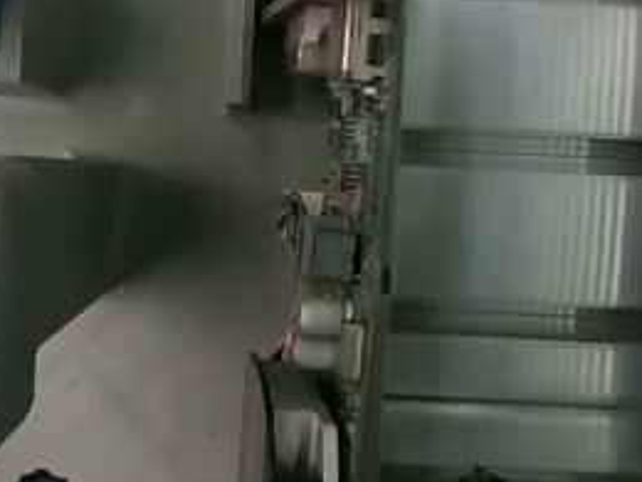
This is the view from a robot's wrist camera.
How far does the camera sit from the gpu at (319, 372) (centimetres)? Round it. 16 centimetres
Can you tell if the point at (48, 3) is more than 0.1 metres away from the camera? yes
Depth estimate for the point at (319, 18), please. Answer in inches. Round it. 6 inches
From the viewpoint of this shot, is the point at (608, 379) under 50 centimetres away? yes
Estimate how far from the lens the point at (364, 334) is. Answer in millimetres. 151 millimetres
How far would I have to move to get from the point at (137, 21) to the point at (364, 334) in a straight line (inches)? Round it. 4 inches
